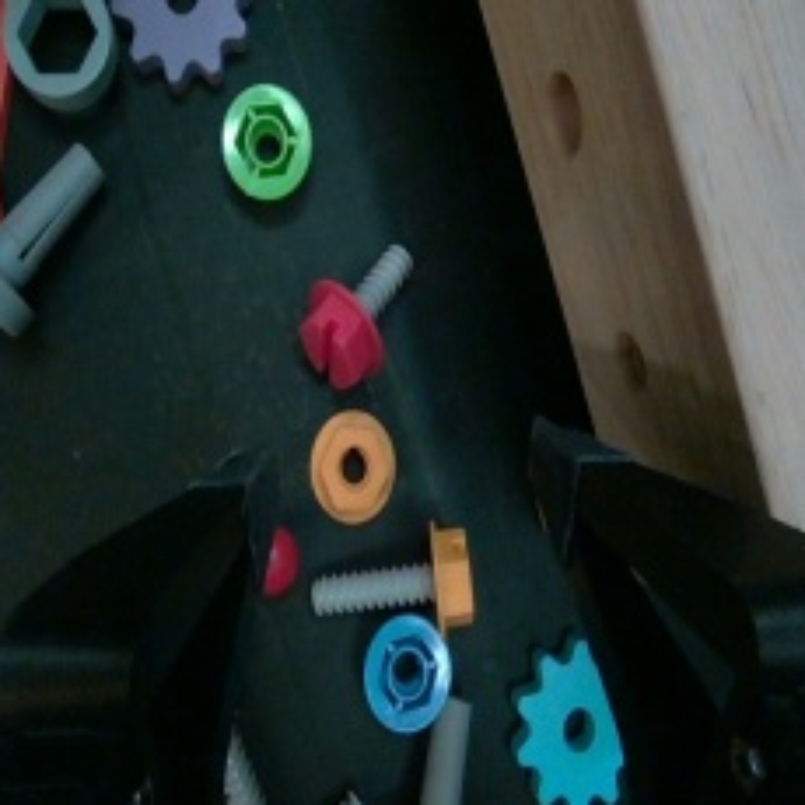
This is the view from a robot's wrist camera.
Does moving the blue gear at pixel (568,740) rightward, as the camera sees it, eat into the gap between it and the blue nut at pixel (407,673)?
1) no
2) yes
1) no
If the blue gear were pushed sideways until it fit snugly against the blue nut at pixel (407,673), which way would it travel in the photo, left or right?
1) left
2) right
1) left
